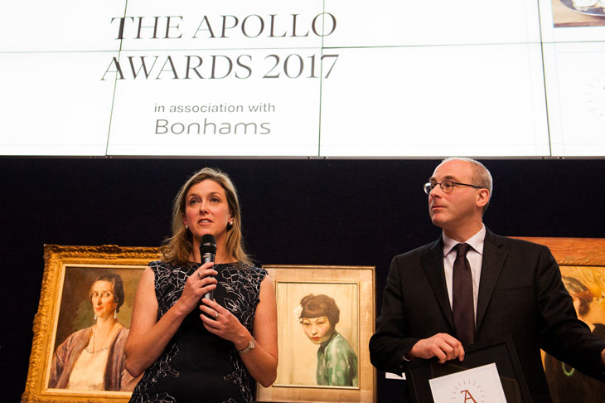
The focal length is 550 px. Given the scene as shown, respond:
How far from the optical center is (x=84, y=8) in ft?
11.8

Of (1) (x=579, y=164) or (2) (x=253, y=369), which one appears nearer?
(2) (x=253, y=369)

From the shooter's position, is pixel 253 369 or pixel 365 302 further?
pixel 365 302

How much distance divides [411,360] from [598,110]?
197 centimetres

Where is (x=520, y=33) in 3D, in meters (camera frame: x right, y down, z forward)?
(1.28, -0.99, 3.24)

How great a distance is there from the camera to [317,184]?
3332mm

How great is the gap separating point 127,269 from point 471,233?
6.54ft

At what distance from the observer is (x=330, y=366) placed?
9.78 feet

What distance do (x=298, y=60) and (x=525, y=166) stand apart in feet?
4.85

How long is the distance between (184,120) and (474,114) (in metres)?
1.67

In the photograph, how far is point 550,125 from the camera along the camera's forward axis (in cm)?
305

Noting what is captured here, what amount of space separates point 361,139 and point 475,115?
0.65 meters

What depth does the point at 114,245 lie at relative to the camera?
3293mm

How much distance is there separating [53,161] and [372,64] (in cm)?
210

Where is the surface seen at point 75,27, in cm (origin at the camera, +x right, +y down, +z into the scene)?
(-146, -112, 354)

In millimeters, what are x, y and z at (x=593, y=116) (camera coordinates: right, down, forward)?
(1606, -468, 3039)

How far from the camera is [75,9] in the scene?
3605mm

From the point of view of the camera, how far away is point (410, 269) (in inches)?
88.9

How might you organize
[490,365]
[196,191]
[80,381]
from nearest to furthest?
[490,365] → [196,191] → [80,381]

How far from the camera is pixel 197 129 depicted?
323 centimetres

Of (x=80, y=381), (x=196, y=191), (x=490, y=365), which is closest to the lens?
(x=490, y=365)

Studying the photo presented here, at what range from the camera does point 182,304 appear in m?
1.85
